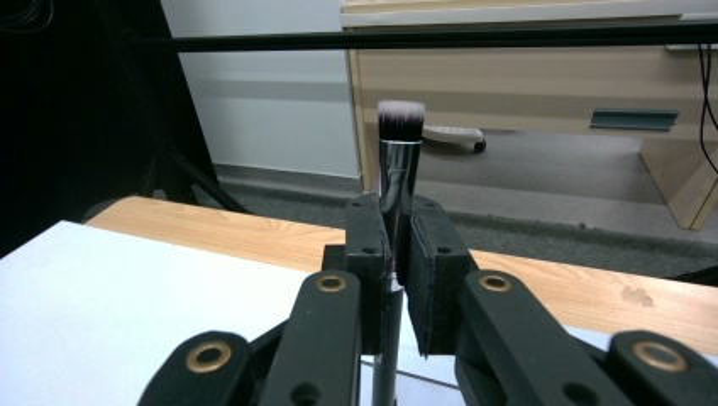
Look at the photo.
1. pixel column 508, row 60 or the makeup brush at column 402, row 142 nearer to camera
makeup brush at column 402, row 142
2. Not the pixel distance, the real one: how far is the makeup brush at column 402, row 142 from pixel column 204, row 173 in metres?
1.61
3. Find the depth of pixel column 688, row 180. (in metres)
1.24
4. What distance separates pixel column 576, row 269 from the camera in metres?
0.38
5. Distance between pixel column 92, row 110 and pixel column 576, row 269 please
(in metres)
1.52
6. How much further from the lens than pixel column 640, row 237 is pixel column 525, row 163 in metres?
0.45
